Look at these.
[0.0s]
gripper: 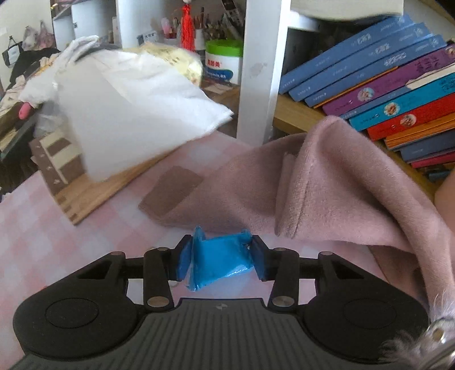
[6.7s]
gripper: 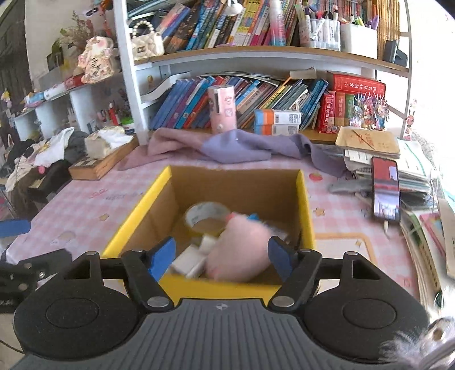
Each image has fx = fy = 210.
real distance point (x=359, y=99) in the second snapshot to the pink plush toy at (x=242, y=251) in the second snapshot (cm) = 62
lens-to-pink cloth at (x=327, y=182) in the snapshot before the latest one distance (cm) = 14
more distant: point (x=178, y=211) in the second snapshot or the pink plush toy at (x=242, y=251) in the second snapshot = point (x=178, y=211) in the second snapshot
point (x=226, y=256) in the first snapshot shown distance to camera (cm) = 13
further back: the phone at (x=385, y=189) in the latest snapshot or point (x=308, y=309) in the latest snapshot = phone at (x=385, y=189) in the latest snapshot
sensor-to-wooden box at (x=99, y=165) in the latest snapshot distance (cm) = 60
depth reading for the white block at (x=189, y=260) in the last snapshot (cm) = 31
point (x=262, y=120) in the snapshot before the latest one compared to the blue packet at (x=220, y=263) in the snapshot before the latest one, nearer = blue packet at (x=220, y=263) in the snapshot before the latest one
